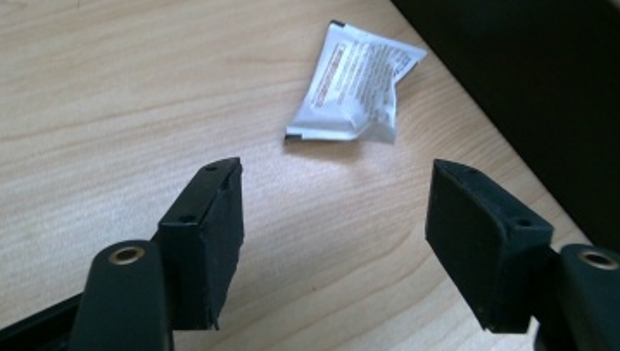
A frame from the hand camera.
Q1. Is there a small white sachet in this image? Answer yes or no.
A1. Yes

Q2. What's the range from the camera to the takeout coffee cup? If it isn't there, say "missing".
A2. missing

